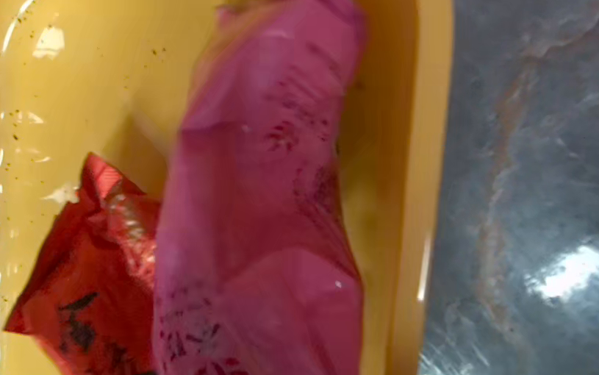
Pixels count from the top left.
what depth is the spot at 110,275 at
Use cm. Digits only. 13.4
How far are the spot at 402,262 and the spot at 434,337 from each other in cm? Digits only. 7.2
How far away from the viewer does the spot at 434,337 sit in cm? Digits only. 16.1
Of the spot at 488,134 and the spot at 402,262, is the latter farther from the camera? no
